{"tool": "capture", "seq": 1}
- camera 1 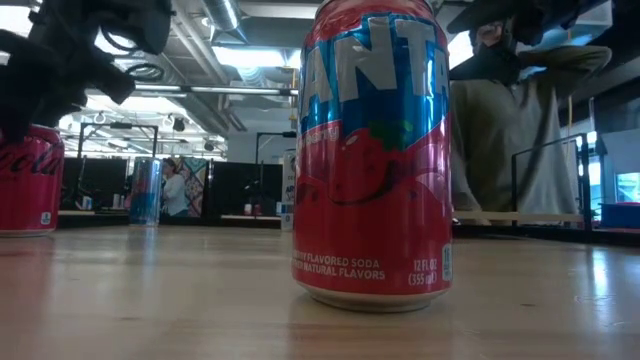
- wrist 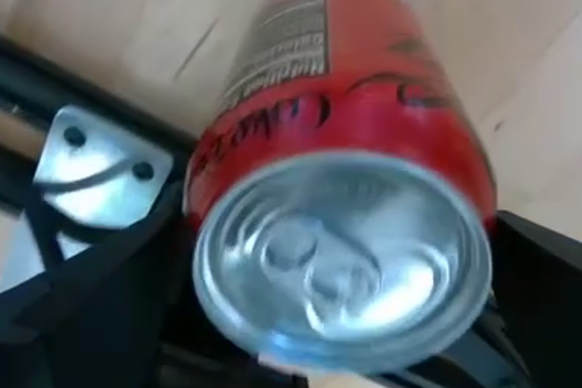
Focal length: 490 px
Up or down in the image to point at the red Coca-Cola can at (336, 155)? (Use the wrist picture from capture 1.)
That's a move up.
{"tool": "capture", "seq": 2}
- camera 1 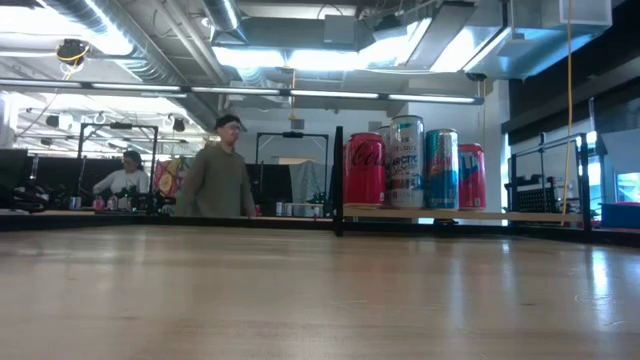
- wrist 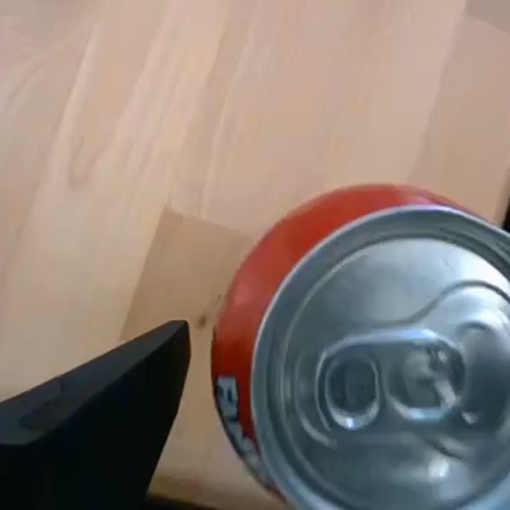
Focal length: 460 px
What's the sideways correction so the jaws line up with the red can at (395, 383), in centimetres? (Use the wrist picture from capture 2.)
Maybe 0.5 centimetres to the right.
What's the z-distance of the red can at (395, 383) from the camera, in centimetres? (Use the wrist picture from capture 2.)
7.7 centimetres or so.
